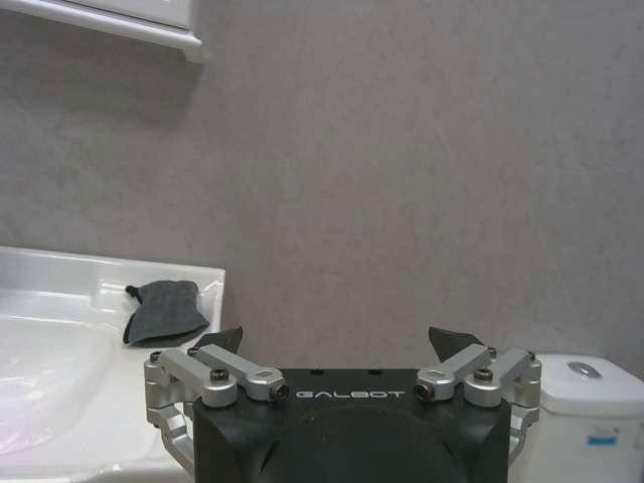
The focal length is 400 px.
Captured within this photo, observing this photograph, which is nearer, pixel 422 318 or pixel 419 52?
pixel 419 52

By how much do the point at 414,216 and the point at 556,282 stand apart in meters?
0.434

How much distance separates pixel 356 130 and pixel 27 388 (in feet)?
2.276

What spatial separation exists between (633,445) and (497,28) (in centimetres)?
96.5

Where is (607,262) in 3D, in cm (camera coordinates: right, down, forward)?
(74.1, 4.3, 97.9)

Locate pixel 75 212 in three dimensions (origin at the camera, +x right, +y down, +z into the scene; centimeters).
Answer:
(-42.6, -5.8, 69.6)

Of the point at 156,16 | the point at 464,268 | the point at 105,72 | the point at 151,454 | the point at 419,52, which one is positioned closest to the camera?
the point at 151,454

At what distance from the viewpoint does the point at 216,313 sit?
63.7cm

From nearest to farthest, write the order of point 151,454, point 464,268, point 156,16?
point 151,454 < point 156,16 < point 464,268

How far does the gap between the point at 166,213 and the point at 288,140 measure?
26.6 cm

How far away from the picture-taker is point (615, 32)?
83.7cm

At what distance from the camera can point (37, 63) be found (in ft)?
2.057

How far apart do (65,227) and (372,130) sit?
1.965 feet

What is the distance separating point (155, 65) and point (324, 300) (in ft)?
1.793

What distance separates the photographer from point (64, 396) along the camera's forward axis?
0.555 metres

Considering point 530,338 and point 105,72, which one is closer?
point 105,72

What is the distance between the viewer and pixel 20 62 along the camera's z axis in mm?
622

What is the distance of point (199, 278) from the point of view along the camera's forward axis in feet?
2.415

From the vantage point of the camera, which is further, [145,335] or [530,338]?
[530,338]

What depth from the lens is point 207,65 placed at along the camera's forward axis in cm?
68.1

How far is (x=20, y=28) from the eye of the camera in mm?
611

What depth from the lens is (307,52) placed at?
713 millimetres

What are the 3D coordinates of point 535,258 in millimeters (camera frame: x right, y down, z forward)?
(530, 31, 932)
